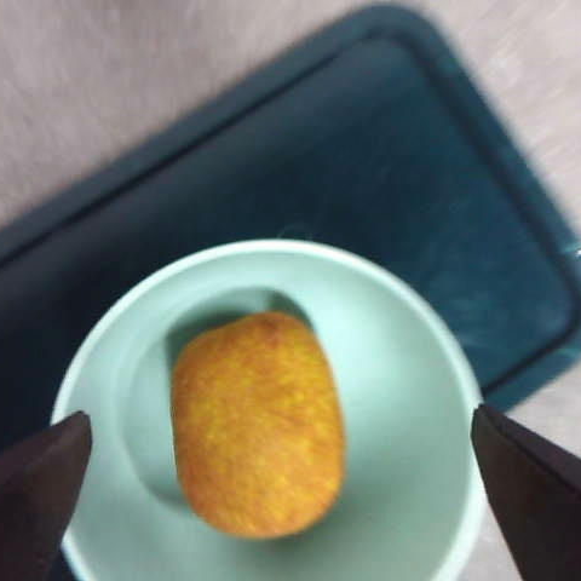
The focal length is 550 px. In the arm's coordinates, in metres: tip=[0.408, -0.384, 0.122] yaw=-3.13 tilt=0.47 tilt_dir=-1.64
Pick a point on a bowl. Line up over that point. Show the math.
Bowl: at (402, 521)
Where the gripper would land: (282, 405)
Gap right in the picture: about 0.039 m
Gap up in the picture: about -0.038 m
Picture right, in the arm's axes = (cos(yaw), sin(yaw)) = (cos(-3.13), sin(-3.13)) = (-1.000, -0.012)
Picture up, in the arm's axes = (-sin(yaw), cos(yaw)) = (0.012, -1.000)
Move = gap right * picture right + gap up * picture up = 0.039 * (-1.000, -0.012) + (-0.038) * (0.012, -1.000) = (-0.039, 0.038) m
Target = tip + move = (0.408, -0.384) + (-0.039, 0.038) = (0.369, -0.346) m
Length of the move = sqrt((-0.039)^2 + 0.038^2) = 0.054 m
Lined up to begin with (within 0.02 m)? 0.054 >= 0.02, so no
